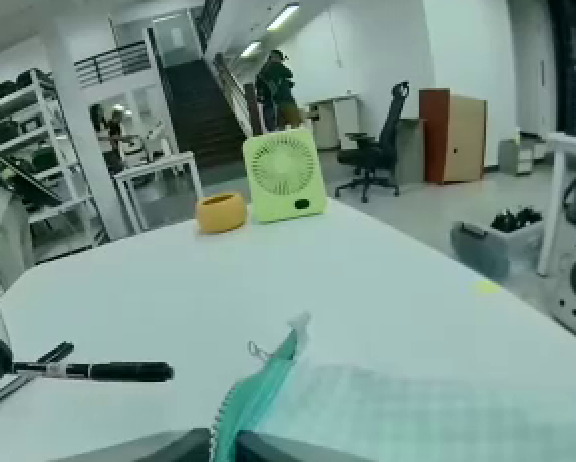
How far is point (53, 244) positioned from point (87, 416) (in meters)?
3.894

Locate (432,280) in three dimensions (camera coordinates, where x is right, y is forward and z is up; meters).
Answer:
(0.157, 0.321, -0.049)

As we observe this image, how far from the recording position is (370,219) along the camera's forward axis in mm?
501

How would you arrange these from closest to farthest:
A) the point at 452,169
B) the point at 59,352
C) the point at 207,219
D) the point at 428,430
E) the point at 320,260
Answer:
the point at 428,430, the point at 59,352, the point at 320,260, the point at 207,219, the point at 452,169

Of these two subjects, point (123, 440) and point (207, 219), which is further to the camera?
point (207, 219)

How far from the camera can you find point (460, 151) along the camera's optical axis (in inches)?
123.62

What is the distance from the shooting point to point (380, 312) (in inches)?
11.08

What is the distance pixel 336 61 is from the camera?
14.421 feet

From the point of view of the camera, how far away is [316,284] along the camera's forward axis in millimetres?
343

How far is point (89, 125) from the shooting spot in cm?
291.5

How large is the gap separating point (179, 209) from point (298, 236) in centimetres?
348.8

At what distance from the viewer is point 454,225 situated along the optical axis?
67.37 inches

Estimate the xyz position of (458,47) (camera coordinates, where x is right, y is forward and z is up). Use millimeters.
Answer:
(1835, 2965, 1957)

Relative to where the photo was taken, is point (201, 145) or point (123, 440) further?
point (201, 145)

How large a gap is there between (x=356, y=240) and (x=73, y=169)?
138.38 inches

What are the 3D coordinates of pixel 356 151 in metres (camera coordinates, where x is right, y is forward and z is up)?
(0.707, 3.202, 0.818)

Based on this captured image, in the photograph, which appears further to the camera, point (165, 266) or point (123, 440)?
point (165, 266)

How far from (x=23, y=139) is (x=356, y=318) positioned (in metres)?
3.434

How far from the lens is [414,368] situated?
0.697 feet

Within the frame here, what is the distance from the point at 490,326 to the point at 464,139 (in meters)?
3.487

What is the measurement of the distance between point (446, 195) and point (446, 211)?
0.470 meters

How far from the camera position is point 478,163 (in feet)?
10.710

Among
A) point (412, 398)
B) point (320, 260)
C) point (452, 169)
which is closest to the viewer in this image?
point (412, 398)
